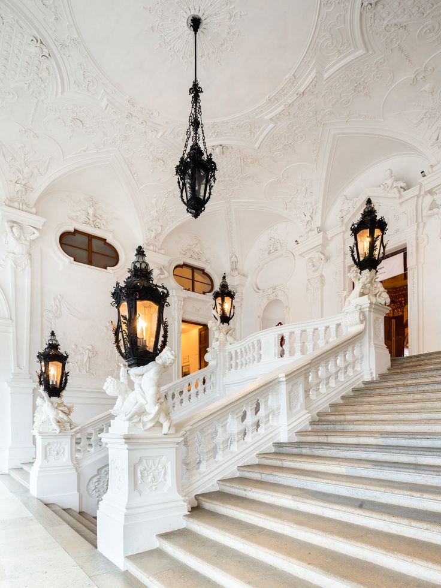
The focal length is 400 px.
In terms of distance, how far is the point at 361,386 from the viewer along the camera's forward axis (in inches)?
230

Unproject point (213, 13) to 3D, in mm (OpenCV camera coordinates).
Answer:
(-144, -5399, 7766)

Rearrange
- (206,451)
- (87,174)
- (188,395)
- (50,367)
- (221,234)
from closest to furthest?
1. (206,451)
2. (50,367)
3. (188,395)
4. (87,174)
5. (221,234)

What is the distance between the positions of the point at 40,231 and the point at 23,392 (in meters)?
4.24

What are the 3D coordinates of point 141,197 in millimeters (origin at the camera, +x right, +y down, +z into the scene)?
(-2445, -2971, 12422)

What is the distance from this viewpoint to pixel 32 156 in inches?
407

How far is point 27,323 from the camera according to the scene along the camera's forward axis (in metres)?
10.0

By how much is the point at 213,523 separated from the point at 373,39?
29.2ft

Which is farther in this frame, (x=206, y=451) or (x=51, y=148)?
(x=51, y=148)

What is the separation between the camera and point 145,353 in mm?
3730

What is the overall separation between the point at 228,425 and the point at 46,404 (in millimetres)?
3818

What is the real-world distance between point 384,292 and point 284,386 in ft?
8.73

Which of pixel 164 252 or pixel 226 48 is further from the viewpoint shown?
pixel 164 252

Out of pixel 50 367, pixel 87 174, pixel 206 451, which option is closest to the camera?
pixel 206 451

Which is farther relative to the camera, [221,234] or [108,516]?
[221,234]

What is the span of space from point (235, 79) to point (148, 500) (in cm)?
880

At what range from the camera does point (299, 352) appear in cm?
763

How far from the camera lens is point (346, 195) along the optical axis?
11578mm

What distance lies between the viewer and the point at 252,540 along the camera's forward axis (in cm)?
292

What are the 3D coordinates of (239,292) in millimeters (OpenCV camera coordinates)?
(709, -65, 14680)

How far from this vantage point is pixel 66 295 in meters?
11.0

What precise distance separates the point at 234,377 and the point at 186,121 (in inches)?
257

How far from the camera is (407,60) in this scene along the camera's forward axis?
828cm
